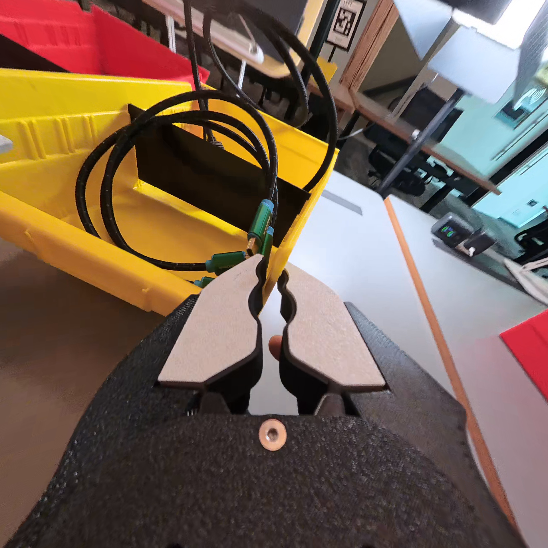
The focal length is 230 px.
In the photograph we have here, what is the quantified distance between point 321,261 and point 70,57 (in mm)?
535

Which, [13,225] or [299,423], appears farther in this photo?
[13,225]

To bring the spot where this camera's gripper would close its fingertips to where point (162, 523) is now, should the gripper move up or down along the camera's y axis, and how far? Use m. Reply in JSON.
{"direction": "down", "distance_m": 0.049}

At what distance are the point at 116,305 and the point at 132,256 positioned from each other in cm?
11.1

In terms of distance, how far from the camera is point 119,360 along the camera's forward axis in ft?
0.624

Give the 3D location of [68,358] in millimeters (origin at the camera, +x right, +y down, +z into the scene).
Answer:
(-159, 66, 178)

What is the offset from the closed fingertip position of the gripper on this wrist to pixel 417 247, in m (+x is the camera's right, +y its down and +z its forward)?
(0.335, -0.053, 0.391)

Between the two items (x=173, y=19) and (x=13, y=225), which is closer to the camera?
(x=13, y=225)

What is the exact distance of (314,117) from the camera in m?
1.878

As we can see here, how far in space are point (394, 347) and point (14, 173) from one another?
0.831ft

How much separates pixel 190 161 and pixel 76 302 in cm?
16.7

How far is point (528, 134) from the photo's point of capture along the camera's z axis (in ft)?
12.210

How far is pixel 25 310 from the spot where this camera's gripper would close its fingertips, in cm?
20.7

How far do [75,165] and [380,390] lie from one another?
0.877ft

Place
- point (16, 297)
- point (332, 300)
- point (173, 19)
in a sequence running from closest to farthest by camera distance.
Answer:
point (332, 300) → point (16, 297) → point (173, 19)

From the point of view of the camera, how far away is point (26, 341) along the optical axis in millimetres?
175

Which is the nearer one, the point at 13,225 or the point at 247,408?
the point at 13,225

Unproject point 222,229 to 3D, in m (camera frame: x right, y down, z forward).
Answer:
(-0.060, -0.052, 0.269)

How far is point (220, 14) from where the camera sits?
0.387m

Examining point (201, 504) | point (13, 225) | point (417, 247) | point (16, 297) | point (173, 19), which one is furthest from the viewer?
point (417, 247)

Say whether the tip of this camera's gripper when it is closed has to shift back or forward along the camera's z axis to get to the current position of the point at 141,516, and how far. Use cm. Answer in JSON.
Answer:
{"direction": "back", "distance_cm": 10.5}

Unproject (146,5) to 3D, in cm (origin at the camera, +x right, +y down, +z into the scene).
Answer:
(-80.2, -168.6, 144.4)

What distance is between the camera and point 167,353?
7.1cm

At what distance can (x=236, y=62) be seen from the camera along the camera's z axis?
141.0 cm

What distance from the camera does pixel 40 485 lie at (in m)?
0.137

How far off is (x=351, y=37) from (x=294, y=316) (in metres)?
2.942

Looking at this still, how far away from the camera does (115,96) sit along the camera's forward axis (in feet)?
0.662
